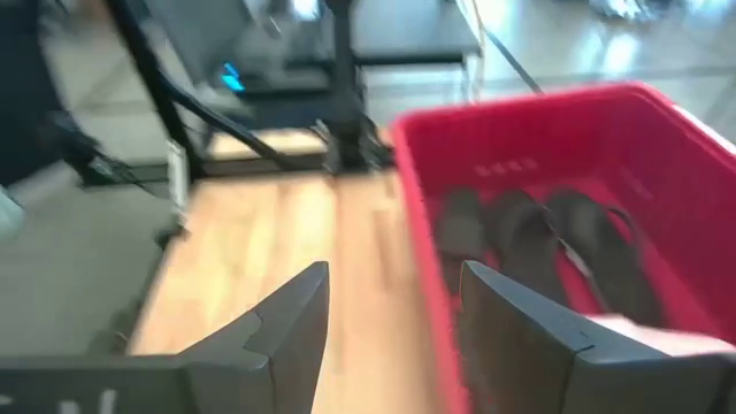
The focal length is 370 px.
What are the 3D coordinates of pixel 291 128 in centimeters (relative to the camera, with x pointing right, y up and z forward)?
(-20.7, 22.6, 104.3)

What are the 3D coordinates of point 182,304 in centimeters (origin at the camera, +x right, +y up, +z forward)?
(-31.4, -16.4, 63.6)

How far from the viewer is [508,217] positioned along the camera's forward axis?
65.3 cm

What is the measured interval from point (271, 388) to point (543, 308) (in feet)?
0.179

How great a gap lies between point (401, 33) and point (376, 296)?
0.853 meters

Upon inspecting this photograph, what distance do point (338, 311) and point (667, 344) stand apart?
1.494 ft

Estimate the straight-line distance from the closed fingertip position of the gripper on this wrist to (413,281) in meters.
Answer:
0.554

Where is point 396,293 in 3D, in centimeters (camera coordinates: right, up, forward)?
(5.2, -14.4, 63.0)

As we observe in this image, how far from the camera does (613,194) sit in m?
0.708

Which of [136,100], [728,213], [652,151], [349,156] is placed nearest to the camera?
[728,213]

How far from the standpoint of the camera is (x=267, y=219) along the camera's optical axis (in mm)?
777

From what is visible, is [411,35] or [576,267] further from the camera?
[411,35]

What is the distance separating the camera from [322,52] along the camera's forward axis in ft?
3.853

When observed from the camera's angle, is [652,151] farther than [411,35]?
No

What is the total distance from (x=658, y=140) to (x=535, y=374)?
2.296 ft

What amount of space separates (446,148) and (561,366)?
0.660m

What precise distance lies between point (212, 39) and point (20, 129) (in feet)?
3.124

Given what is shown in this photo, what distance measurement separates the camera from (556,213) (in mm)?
655

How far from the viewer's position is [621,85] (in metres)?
0.633

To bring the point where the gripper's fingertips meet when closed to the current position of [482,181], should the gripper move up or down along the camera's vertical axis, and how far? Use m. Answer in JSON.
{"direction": "up", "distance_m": 0.075}

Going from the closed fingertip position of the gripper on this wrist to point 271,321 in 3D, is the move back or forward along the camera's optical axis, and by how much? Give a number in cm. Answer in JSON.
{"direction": "back", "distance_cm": 4.1}

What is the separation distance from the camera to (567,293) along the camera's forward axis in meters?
0.579

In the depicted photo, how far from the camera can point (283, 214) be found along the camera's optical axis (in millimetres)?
784

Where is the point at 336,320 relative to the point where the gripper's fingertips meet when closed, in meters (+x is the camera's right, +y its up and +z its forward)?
(-0.058, -0.161, 0.491)

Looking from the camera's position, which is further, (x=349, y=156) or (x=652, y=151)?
(x=349, y=156)

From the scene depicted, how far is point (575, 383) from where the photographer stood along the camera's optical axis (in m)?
0.059

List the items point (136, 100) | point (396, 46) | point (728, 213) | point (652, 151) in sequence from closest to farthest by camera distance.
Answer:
1. point (728, 213)
2. point (652, 151)
3. point (396, 46)
4. point (136, 100)
